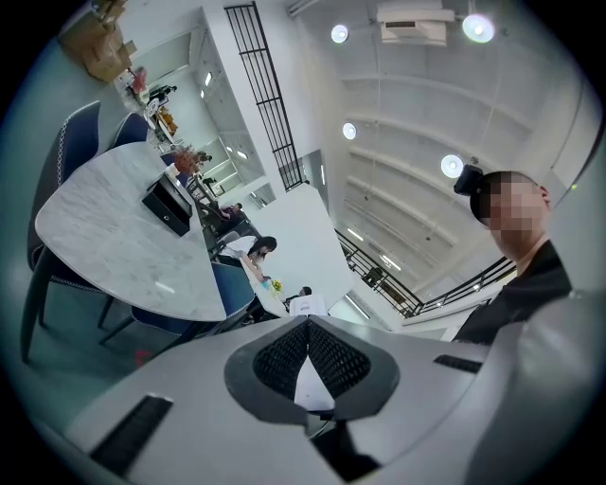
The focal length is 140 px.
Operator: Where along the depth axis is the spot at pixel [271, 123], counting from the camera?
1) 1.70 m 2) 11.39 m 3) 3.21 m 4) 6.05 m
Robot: 3)
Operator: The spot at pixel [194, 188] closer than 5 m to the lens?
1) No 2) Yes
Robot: 2)
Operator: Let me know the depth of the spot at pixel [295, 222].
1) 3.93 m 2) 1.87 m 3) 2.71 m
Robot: 1)
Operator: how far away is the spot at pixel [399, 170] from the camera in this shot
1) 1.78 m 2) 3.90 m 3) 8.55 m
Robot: 2)
